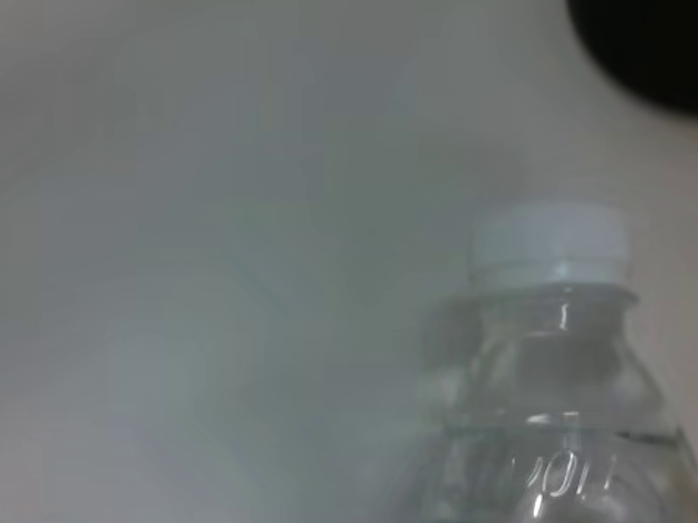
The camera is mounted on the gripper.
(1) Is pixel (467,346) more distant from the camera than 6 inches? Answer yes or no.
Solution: Yes
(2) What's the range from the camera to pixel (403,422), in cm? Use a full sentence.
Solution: The range from the camera to pixel (403,422) is 22.8 centimetres.
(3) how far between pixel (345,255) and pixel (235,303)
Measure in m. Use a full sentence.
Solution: Pixel (345,255) and pixel (235,303) sit about 0.032 metres from each other.
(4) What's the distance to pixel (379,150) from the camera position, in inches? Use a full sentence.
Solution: Pixel (379,150) is at a depth of 9.8 inches.
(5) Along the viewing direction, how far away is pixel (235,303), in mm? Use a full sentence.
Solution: Pixel (235,303) lies at roughly 236 millimetres from the camera.
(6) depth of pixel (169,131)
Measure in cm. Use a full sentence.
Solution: Pixel (169,131) is at a depth of 25.1 centimetres.
